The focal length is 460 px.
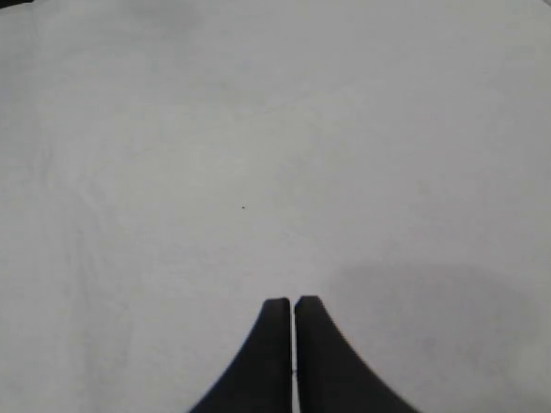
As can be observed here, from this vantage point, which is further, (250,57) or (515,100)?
(250,57)

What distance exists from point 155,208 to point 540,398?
0.192 meters

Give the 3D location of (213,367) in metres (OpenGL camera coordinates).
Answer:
(-0.025, -0.066, -0.194)

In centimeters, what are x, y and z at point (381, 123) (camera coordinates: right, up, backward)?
(6.4, 5.0, -27.5)

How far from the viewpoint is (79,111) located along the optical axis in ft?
0.998

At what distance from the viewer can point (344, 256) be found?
0.724 feet

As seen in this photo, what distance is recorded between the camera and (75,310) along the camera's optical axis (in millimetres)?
216

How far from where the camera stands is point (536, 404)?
175 millimetres

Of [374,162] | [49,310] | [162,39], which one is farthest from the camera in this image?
[162,39]

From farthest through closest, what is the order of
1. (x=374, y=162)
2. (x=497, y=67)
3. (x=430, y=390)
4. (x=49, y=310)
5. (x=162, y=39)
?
1. (x=162, y=39)
2. (x=497, y=67)
3. (x=374, y=162)
4. (x=49, y=310)
5. (x=430, y=390)

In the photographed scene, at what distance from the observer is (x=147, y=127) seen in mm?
289

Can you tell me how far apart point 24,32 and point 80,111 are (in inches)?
4.96

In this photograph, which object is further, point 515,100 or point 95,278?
point 515,100

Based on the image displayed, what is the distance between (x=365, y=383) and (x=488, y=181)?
19.4 cm

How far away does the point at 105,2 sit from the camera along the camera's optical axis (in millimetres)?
393

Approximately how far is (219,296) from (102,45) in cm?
23.7

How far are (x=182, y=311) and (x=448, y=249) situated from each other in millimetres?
126

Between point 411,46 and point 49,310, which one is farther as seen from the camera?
point 411,46

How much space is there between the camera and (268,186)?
0.251m

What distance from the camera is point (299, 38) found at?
13.23 inches

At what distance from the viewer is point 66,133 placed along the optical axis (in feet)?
0.958

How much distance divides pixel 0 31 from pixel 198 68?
0.595ft

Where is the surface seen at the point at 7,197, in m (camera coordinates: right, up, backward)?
(-0.148, 0.005, -0.262)
